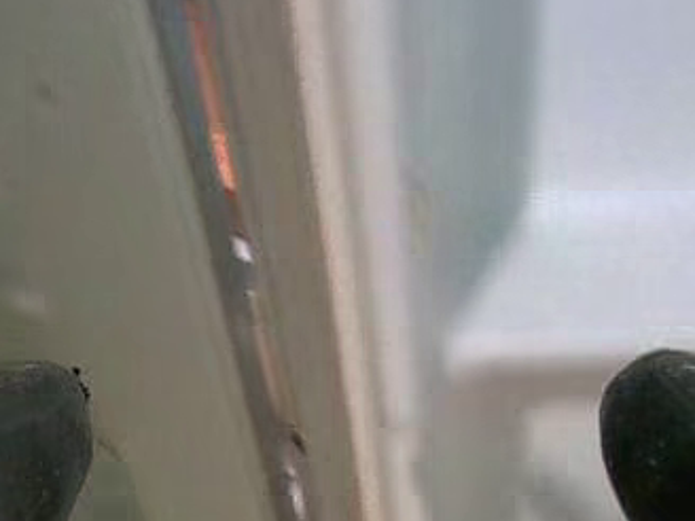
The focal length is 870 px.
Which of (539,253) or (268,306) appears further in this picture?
(268,306)

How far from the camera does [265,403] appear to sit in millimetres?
395

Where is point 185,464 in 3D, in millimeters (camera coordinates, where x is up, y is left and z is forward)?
(-105, 83, 429)

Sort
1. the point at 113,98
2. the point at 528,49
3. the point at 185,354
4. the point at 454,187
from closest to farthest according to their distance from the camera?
the point at 454,187 → the point at 528,49 → the point at 113,98 → the point at 185,354

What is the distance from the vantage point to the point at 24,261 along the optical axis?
372mm

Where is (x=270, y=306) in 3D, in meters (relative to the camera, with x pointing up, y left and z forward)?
(-0.019, 0.031, 0.345)

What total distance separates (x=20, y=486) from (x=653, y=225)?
0.783 feet

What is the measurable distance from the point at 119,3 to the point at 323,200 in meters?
0.106

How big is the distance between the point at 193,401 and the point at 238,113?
6.29 inches

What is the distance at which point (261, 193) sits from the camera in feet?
1.010

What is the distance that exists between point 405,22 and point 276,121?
0.106 m

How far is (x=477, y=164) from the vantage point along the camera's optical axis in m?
0.257

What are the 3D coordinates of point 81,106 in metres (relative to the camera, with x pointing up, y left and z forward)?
(0.056, 0.097, 0.316)

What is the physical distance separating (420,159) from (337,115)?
0.026 m

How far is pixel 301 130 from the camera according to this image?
0.896 feet

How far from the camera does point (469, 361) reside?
0.831 feet

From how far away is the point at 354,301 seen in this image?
0.250 m

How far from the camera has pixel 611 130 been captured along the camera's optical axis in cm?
28.7

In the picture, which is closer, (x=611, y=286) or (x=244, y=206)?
(x=611, y=286)

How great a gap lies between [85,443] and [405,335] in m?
0.138

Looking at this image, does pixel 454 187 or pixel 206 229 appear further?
pixel 206 229

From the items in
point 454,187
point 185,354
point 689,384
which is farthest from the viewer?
point 185,354

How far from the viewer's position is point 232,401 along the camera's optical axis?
0.394m
